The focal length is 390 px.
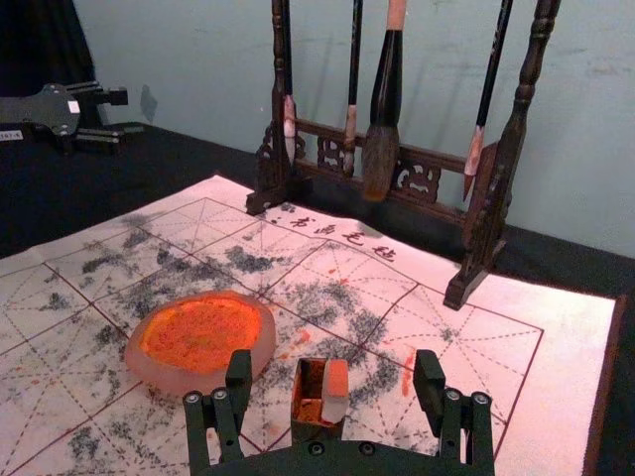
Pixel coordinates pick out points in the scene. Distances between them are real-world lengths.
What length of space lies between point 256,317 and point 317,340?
0.156 ft

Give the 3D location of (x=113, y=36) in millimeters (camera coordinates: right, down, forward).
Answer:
(-408, -410, 784)

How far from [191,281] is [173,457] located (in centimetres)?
16.2

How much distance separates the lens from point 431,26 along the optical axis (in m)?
0.41

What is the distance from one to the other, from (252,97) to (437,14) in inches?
12.02

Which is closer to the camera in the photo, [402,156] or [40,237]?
[402,156]

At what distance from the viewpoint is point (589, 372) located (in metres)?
0.26

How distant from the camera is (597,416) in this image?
230mm

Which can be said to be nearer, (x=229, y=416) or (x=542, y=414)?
(x=229, y=416)

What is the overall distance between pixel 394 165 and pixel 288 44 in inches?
6.32

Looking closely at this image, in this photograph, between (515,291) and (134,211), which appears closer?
(515,291)

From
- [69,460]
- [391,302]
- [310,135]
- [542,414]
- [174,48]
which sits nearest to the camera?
[69,460]

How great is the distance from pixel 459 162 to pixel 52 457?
1.095 ft

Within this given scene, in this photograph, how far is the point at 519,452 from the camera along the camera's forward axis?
21.3 centimetres

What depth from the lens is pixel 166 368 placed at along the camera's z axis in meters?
0.25

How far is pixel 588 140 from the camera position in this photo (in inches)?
14.22

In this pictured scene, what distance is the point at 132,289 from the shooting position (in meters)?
0.34

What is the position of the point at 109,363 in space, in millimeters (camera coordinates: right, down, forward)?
(-143, 87, 270)

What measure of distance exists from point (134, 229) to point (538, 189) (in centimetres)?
43.5

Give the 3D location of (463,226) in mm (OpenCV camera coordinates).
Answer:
(126, -10, 331)

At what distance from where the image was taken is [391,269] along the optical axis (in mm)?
357

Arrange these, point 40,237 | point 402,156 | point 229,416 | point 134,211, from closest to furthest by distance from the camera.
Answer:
1. point 229,416
2. point 402,156
3. point 40,237
4. point 134,211

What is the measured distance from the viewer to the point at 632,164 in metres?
0.35
